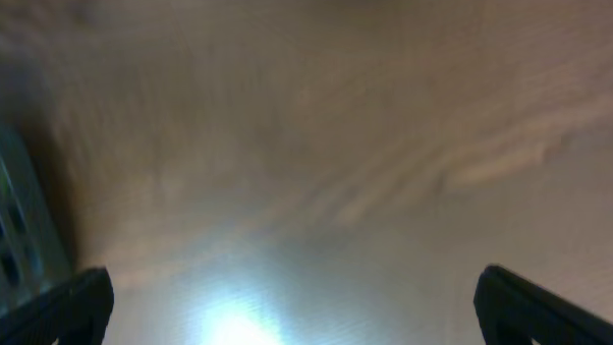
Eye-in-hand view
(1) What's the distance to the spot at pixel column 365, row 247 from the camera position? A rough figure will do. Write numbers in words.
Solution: Twelve inches
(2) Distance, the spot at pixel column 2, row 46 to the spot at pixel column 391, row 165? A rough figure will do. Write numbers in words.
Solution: Fifteen inches
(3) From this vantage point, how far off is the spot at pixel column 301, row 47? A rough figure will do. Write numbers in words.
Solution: Twelve inches
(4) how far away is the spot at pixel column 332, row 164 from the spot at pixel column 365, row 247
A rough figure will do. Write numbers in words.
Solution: Three inches
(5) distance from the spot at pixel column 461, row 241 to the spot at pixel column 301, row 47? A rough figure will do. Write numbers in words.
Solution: Nine inches
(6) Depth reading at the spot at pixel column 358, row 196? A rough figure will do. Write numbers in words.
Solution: Twelve inches
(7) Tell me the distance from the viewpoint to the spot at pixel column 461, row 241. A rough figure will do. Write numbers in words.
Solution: Twelve inches
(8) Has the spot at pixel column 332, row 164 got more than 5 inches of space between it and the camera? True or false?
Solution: True
